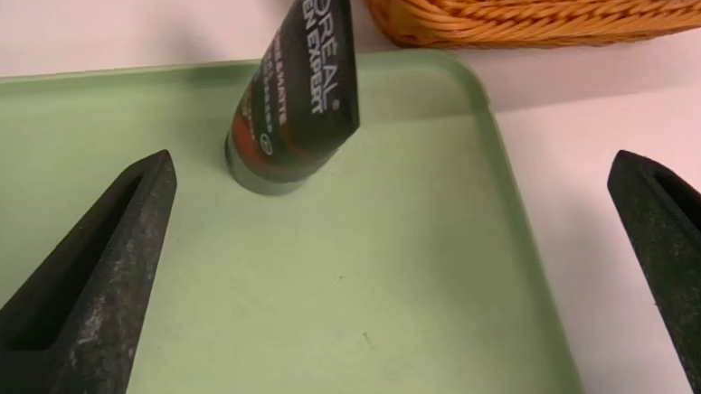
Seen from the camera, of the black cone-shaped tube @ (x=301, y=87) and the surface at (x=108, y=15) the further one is the surface at (x=108, y=15).
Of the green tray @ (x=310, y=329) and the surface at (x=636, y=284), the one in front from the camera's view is the green tray @ (x=310, y=329).
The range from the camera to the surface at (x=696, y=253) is ninety-one millimetres.
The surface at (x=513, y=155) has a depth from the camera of three hundred sixty-four millimetres.
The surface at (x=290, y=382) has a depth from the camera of two hundred eighty millimetres.
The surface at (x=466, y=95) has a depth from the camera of three hundred sixty millimetres.
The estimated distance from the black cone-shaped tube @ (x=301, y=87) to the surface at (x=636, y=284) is two hundred sixty-five millimetres.
